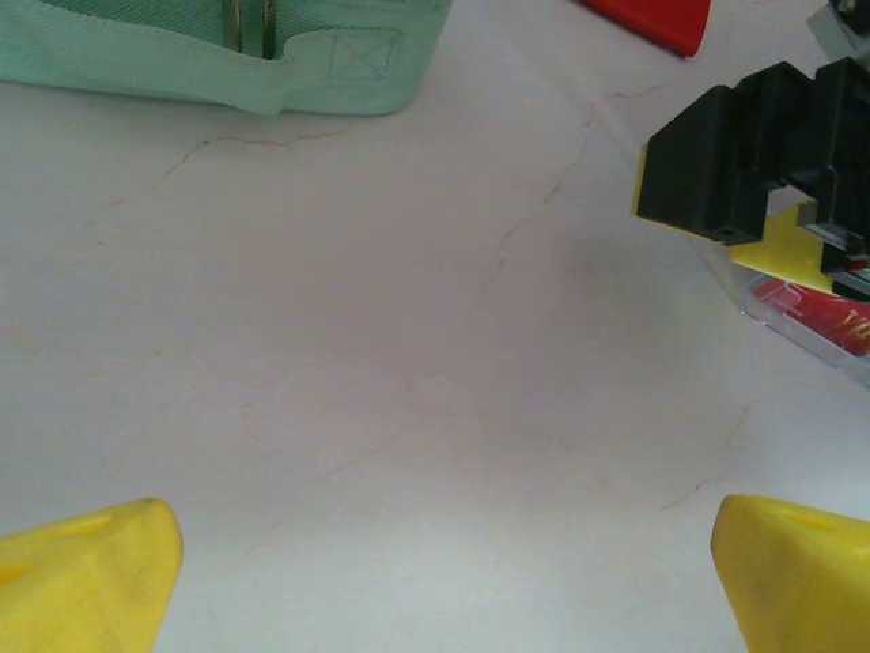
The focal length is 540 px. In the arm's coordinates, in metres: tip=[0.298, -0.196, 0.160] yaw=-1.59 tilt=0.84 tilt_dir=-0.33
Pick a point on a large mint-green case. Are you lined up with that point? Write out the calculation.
Large mint-green case: pixel (203, 55)
Spot straight below the gripper: (334, 521)
Error right in the image ≈ -0.069 m
Error up in the image ≈ 0.173 m
Image right, in the arm's axes = (cos(yaw), sin(yaw)) = (cos(-1.59), sin(-1.59)) = (-0.019, -1.000)
Image up, in the arm's axes = (-sin(yaw), cos(yaw)) = (1.000, -0.019)
Move = error right * image right + error up * image up = -0.069 * (-0.019, -1.000) + 0.173 * (1.000, -0.019) = (0.174, 0.066) m
Goal = tip + move = (0.298, -0.196) + (0.174, 0.066) = (0.472, -0.130) m
Distance to move = sqrt(0.174^2 + 0.066^2) = 0.186 m
Lined up (within 0.02 m)? 0.186 >= 0.02, so no
